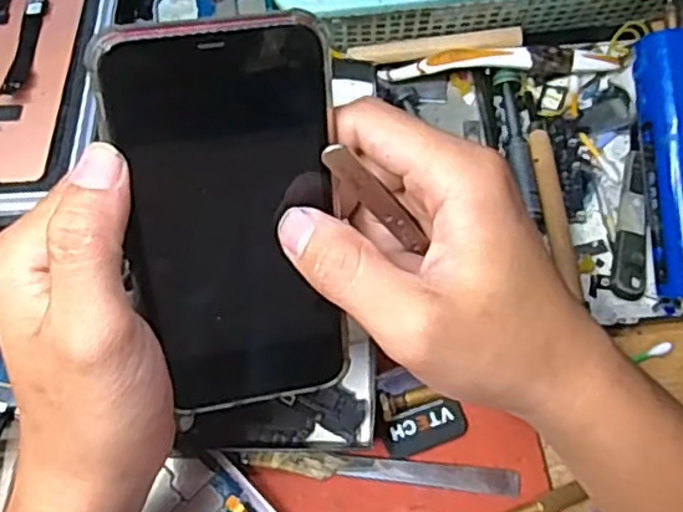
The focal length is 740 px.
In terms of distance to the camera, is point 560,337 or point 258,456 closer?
point 560,337

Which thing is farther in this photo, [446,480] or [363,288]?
[446,480]

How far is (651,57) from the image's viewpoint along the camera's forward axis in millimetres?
358

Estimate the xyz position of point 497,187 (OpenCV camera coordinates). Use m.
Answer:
(0.052, -0.023, 0.244)

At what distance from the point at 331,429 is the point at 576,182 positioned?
0.187 m

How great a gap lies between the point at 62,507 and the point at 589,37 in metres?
0.372

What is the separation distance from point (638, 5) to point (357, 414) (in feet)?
0.920

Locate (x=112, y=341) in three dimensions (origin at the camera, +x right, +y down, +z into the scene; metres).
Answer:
(-0.070, 0.026, 0.228)

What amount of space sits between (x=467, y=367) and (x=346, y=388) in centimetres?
12.2

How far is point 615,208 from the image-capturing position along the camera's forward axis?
0.394 metres

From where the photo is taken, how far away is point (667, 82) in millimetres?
352

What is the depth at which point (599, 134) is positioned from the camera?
414 millimetres

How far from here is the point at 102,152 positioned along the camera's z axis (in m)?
0.236

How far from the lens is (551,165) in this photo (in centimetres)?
39.3

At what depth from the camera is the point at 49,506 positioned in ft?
0.822

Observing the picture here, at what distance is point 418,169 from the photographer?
0.248 m

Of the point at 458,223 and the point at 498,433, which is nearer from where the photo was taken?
the point at 458,223

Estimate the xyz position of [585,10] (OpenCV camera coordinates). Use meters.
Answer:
(0.141, -0.142, 0.413)

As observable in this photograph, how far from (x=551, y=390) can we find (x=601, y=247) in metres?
0.163

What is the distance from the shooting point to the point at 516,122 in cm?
40.8

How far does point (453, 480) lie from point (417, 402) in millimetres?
38
